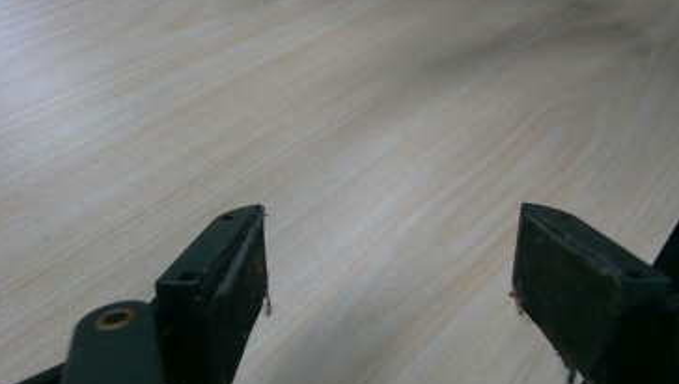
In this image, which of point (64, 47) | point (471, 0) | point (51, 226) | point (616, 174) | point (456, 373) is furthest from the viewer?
point (471, 0)

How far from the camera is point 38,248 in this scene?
14.4cm

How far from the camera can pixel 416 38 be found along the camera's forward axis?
234 millimetres

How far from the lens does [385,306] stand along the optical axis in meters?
0.14

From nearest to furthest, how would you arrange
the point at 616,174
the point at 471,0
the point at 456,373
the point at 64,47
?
the point at 456,373 < the point at 616,174 < the point at 64,47 < the point at 471,0

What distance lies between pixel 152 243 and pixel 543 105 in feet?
0.64

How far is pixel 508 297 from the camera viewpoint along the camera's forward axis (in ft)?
0.48

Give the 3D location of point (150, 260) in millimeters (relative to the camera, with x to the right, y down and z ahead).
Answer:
(-66, 24, 145)

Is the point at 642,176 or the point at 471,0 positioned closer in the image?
the point at 642,176

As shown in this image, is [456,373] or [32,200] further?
[32,200]

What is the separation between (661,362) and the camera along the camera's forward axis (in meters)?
0.06

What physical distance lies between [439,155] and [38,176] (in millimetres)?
164

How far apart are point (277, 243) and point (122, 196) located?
6.3cm

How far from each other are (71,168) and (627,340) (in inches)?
7.35

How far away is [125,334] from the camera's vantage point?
62 millimetres

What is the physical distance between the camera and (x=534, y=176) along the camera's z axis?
0.18 metres

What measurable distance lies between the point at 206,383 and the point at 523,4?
291 millimetres

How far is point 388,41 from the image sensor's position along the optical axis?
0.752 feet

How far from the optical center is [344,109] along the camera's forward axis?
0.20 metres

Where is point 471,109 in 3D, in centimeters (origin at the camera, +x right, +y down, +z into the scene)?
(6.7, -4.2, 20.3)

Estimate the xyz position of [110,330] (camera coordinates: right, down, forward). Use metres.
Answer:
(-0.035, 0.022, 0.064)

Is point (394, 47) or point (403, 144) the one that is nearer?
point (403, 144)

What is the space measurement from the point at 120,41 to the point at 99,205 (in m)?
0.10
